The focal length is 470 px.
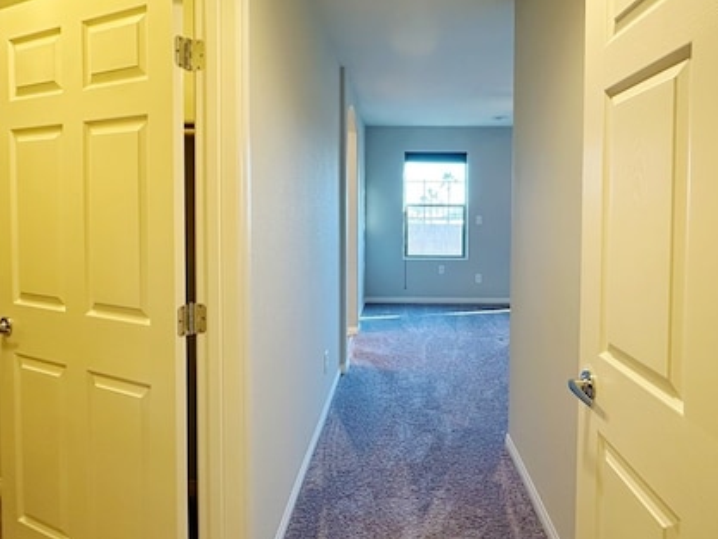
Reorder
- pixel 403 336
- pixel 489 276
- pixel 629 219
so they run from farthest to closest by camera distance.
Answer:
pixel 489 276 > pixel 403 336 > pixel 629 219

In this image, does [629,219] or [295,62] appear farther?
[295,62]

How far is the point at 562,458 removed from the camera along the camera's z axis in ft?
6.02

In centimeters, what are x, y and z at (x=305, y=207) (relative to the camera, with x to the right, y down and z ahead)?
(-26, -32, 241)

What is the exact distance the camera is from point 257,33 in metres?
1.52

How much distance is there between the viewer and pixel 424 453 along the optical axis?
2700mm

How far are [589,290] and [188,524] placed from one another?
4.39 feet

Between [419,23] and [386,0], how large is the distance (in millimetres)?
365

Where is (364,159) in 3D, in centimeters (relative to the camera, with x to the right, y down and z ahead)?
(10, -154, 639)

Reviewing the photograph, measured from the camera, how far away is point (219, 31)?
131 centimetres

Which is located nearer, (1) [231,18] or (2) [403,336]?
(1) [231,18]

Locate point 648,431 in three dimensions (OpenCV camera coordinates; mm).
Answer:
(542, 298, 872)

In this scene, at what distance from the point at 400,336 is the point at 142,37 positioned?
4177 mm

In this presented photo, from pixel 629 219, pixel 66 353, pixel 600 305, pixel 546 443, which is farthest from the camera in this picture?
pixel 546 443

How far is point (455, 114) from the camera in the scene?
5.52 metres

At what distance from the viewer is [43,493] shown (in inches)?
71.8

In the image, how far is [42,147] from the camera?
1647 millimetres

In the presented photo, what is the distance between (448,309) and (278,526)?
480 centimetres

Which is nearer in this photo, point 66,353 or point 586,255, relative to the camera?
point 586,255

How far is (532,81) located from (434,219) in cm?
471

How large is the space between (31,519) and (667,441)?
2066mm

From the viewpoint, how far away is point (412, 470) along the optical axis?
2.53 m

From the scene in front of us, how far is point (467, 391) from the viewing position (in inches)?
141
